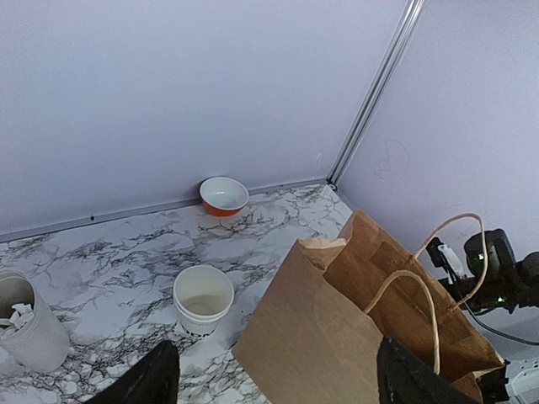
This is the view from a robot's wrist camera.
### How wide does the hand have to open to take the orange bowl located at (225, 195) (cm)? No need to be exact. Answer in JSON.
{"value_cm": 11}

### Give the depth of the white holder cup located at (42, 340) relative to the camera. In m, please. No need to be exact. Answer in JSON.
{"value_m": 0.27}

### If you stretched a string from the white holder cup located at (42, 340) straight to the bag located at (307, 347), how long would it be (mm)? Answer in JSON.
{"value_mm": 358}

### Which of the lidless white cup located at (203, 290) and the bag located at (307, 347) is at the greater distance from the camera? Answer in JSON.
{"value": "lidless white cup"}

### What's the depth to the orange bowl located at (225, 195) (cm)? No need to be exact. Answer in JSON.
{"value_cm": 71}

